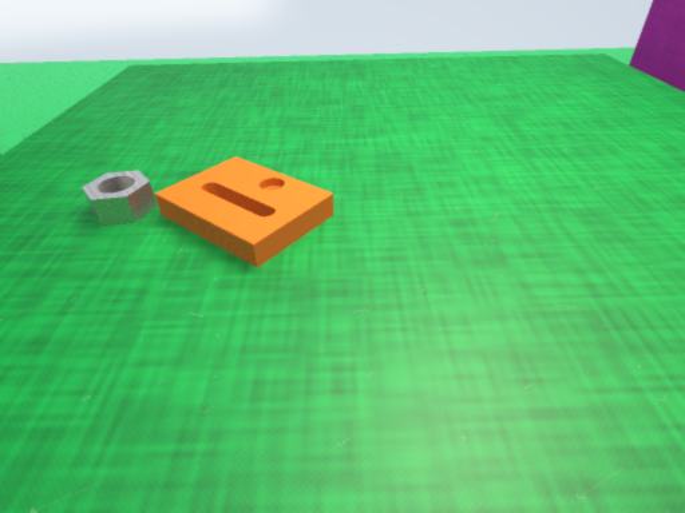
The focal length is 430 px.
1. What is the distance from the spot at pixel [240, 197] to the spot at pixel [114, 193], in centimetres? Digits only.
8.2
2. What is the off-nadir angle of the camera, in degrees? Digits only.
52
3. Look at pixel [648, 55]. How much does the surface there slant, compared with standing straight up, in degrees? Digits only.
0
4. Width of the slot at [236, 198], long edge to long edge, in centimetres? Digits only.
1.2
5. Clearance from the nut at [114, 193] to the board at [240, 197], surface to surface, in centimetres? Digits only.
1.0
